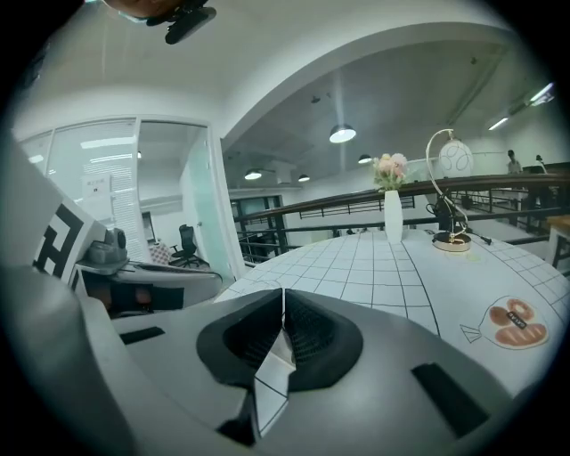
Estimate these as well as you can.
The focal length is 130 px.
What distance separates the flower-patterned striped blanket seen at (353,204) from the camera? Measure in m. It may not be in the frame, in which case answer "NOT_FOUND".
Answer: NOT_FOUND
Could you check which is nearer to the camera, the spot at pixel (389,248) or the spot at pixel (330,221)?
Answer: The spot at pixel (389,248)
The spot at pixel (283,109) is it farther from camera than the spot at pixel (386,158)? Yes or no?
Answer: Yes
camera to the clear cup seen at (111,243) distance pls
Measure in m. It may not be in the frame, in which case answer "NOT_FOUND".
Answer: NOT_FOUND
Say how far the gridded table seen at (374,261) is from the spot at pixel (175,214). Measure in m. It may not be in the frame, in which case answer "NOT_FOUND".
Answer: Roughly 4.547 m
